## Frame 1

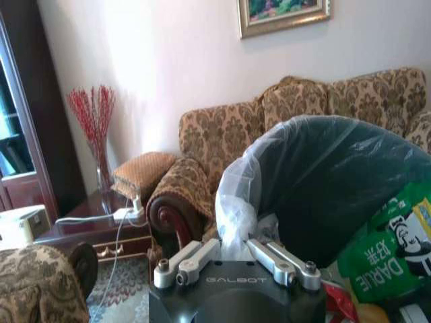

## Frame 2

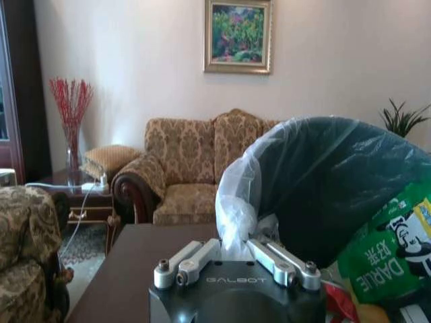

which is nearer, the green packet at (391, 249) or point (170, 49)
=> The closer one is the green packet at (391, 249).
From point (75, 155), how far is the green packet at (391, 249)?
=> Close to 2.74m.
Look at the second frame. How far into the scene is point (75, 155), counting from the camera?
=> Roughly 2.35m.
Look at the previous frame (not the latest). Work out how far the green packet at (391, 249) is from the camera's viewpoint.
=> It's 0.23m away.
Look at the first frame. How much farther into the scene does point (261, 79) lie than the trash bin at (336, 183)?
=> By about 1.81m.
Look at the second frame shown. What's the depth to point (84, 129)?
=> 2.54m.
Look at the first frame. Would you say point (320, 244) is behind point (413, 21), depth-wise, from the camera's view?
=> no
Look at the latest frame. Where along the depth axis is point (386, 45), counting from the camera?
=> Approximately 2.75m.
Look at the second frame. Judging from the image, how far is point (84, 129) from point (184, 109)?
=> About 1.18m, straight-line.
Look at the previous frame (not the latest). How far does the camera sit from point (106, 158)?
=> Estimated at 2.09m.
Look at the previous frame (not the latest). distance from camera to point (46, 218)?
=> Approximately 1.75m.
